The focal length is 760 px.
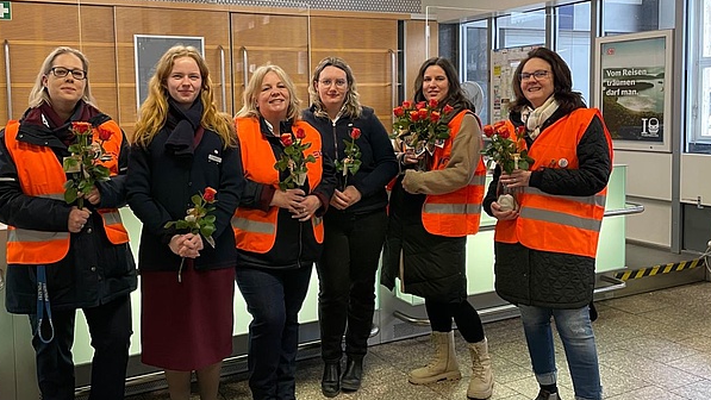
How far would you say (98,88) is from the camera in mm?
6098

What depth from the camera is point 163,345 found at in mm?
2928

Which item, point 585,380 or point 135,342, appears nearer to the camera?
point 585,380

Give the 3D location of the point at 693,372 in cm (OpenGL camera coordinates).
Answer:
(179, -91, -411)

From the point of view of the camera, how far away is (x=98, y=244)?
2.89 m

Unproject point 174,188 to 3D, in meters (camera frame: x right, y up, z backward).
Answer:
(-0.69, 0.04, -2.89)

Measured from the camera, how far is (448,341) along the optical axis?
12.7 ft

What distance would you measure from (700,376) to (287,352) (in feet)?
7.24

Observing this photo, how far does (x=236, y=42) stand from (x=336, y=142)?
3.27 m

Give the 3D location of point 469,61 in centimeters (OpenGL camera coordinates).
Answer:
(114, 139, -770)

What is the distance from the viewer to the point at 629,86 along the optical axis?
6860mm

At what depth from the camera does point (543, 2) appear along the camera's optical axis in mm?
7129

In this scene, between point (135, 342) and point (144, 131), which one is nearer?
point (144, 131)

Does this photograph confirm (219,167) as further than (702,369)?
No

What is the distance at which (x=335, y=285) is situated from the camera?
3.54 metres

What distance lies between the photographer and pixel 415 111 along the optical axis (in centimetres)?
344

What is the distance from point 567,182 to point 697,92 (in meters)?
4.14

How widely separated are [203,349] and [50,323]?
0.58 m

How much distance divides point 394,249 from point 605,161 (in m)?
1.11

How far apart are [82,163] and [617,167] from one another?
3.92 m

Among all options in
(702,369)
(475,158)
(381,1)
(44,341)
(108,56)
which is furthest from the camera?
(381,1)

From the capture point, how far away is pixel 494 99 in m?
7.43

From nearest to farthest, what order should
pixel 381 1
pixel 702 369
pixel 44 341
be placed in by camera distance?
pixel 44 341
pixel 702 369
pixel 381 1
